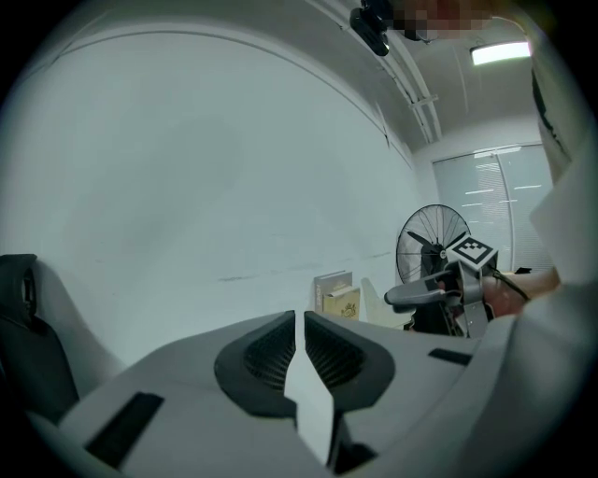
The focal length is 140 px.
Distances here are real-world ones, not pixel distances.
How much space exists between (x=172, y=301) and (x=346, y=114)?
1.191 metres

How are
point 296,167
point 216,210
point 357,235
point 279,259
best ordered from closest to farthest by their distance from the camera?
point 216,210, point 279,259, point 296,167, point 357,235

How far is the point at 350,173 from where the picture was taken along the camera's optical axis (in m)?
0.642

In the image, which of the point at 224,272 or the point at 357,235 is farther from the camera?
the point at 357,235

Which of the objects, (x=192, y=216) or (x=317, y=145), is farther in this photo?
(x=317, y=145)

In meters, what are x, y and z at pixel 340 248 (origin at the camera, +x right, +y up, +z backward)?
(0.173, -0.035, -0.567)

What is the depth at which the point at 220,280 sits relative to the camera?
12.53 inches

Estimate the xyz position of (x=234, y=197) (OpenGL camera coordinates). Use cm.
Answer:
(-17.0, 11.4, -34.5)

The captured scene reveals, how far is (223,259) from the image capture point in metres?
0.326

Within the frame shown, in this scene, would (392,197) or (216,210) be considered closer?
(216,210)

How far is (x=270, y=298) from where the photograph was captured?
391 mm

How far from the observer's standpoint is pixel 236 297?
339 millimetres

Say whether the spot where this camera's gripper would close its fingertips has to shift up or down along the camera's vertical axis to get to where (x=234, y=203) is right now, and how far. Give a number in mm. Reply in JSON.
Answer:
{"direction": "up", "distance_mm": 152}

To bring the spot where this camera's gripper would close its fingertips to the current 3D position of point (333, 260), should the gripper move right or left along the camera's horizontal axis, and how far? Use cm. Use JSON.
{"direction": "right", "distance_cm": 12.7}

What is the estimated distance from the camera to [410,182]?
4.629ft

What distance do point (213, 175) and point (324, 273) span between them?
47.3 centimetres

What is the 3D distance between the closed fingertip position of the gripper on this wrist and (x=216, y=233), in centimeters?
30.4

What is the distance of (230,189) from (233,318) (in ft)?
1.135

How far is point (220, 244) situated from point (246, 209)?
11.2 cm

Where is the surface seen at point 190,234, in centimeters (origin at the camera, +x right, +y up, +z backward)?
(-25.4, 1.3, -28.4)

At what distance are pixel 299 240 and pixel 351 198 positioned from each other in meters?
0.364

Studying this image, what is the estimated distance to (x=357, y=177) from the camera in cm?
67.4

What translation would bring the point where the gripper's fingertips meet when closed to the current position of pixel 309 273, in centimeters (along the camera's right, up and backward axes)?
(3.0, -5.9, -36.3)

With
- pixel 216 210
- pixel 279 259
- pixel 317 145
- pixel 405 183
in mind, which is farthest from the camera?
pixel 405 183

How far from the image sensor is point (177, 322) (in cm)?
25.1

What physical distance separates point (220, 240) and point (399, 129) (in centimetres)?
276.5

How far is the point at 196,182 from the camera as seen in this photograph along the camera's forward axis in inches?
11.45
